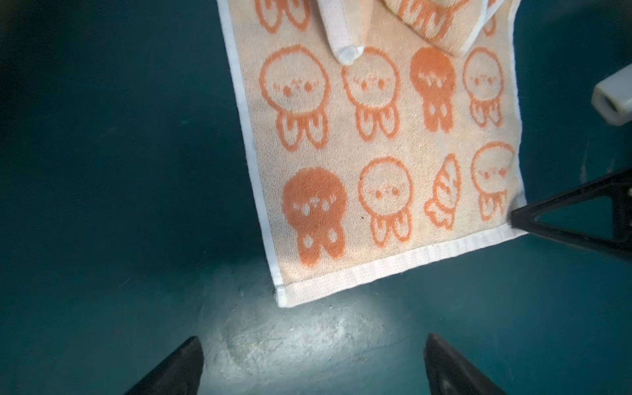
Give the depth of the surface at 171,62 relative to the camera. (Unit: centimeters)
13.2 cm

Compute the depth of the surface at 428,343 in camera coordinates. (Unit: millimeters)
88 mm

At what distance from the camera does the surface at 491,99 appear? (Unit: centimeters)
19.9 cm

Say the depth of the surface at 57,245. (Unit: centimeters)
12.1 cm

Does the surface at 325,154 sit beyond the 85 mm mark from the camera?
Yes

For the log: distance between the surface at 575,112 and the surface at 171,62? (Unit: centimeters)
37.6 cm

